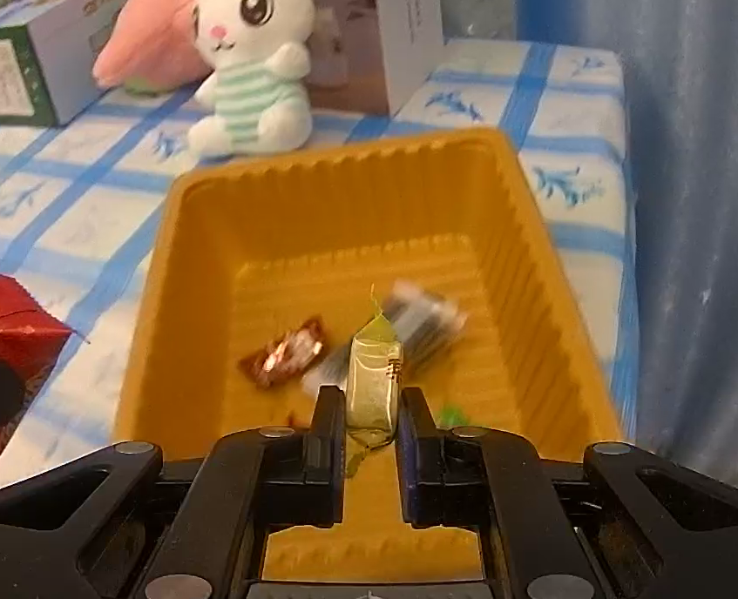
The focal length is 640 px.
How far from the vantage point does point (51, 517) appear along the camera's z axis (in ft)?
0.249

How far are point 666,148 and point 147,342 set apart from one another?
576 millimetres

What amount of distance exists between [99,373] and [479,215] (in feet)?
0.858

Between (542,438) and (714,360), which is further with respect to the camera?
(714,360)

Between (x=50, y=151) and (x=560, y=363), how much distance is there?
0.553 m

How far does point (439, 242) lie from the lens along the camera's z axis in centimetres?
42.6

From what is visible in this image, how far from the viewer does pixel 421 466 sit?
101 millimetres

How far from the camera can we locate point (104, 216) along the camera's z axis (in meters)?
0.506

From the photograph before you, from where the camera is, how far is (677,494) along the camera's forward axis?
78 millimetres

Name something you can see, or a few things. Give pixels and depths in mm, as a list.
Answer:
- white plush rabbit [252, 58]: 478 mm
- small yellow-green sweet [370, 376]: 136 mm
- orange tray [195, 306]: 369 mm

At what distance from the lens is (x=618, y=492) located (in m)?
0.077

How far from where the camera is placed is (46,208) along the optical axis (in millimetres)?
530

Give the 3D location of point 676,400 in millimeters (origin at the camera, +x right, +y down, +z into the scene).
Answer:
(459, 157, 897)

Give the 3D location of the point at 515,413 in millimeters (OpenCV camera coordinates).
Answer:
(75, 59, 328)

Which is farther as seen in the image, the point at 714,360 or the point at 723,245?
the point at 714,360

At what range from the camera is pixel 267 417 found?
34.8 centimetres

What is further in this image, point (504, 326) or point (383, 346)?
point (504, 326)

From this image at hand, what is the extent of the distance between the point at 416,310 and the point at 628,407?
5.05 inches
